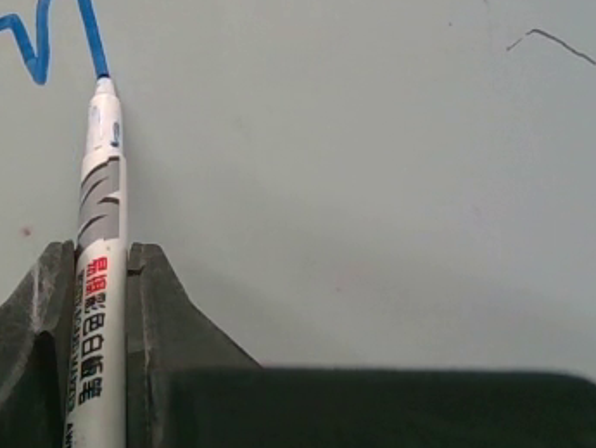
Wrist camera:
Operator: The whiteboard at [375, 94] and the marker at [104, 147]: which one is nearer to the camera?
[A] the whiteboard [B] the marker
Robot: [B] the marker
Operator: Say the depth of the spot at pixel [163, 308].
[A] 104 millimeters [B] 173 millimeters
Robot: [A] 104 millimeters
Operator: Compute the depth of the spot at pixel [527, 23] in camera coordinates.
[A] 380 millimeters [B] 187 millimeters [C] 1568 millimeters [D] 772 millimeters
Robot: [B] 187 millimeters
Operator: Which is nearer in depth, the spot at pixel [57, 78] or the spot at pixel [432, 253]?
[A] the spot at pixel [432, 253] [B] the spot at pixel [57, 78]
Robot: [B] the spot at pixel [57, 78]
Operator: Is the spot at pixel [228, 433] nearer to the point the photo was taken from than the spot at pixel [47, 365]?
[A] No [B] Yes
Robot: [B] Yes
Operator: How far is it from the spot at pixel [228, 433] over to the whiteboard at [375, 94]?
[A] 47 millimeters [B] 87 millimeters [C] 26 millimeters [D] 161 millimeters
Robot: [D] 161 millimeters
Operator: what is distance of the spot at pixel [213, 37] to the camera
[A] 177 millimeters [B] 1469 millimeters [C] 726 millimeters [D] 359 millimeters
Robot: [A] 177 millimeters
